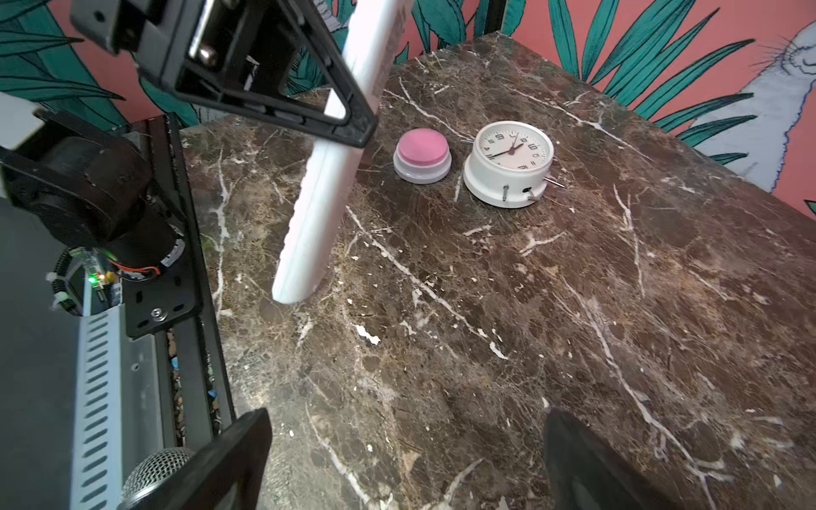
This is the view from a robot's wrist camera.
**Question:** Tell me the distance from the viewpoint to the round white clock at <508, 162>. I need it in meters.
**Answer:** Roughly 0.371 m.

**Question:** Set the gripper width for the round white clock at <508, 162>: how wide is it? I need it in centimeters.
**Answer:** Roughly 10.0 cm.

